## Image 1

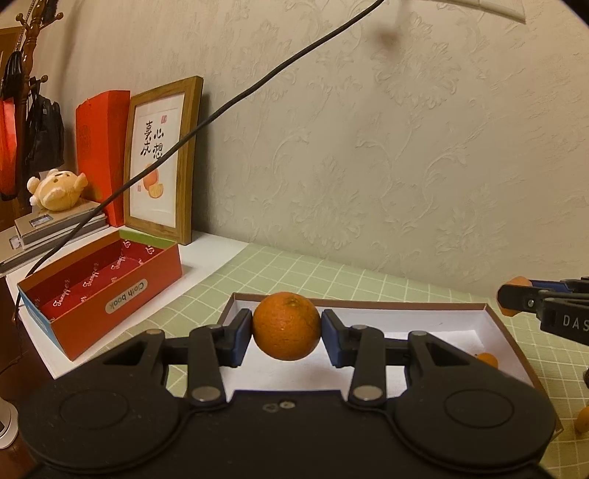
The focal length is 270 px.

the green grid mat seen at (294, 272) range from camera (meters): 0.440
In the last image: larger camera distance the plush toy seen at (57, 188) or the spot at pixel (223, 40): plush toy seen at (57, 188)
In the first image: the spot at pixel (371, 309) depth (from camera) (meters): 0.305
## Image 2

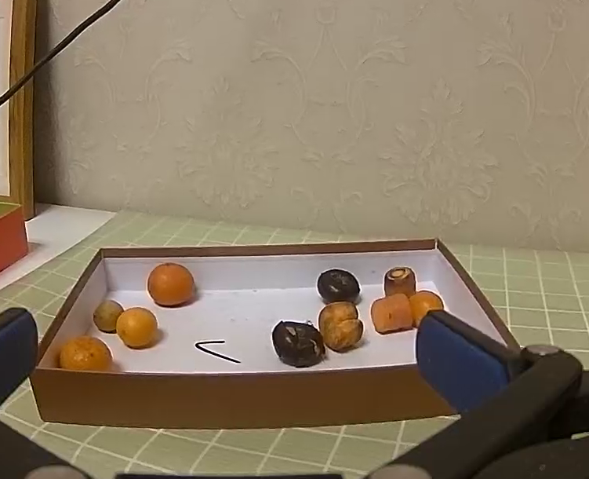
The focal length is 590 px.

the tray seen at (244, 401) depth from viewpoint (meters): 0.366
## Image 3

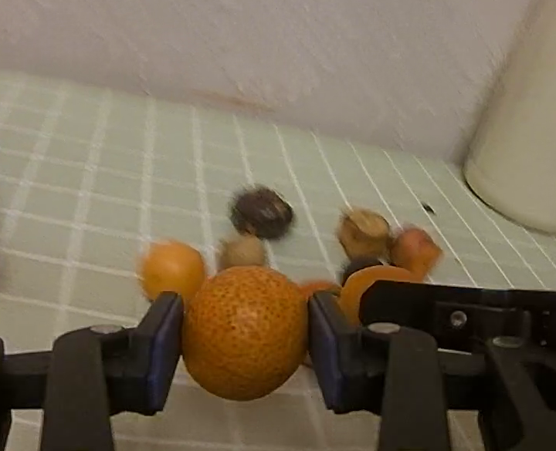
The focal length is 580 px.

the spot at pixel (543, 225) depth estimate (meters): 0.507
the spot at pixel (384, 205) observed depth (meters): 0.456
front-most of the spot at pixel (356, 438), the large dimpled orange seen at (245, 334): large dimpled orange seen at (245, 334)
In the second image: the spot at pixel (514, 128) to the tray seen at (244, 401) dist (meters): 0.445
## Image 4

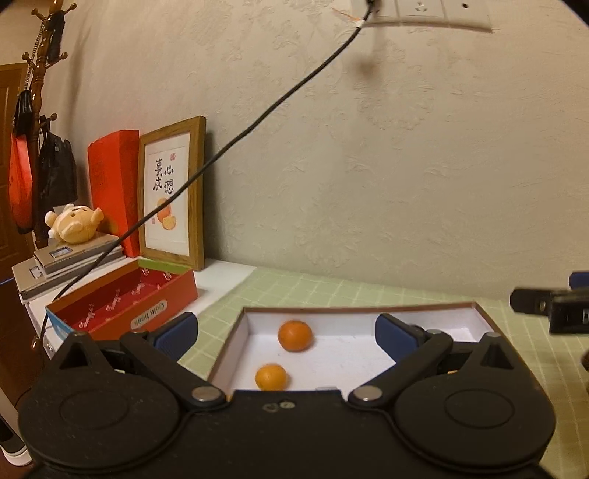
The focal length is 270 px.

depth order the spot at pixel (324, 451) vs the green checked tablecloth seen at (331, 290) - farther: green checked tablecloth seen at (331, 290)
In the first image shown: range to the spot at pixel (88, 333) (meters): 0.256
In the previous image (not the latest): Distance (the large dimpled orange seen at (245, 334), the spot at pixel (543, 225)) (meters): 0.451
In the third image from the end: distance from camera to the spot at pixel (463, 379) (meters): 0.122
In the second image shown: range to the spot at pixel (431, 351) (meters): 0.137
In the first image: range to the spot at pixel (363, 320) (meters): 0.311
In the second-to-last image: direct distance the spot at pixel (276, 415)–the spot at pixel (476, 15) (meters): 0.460
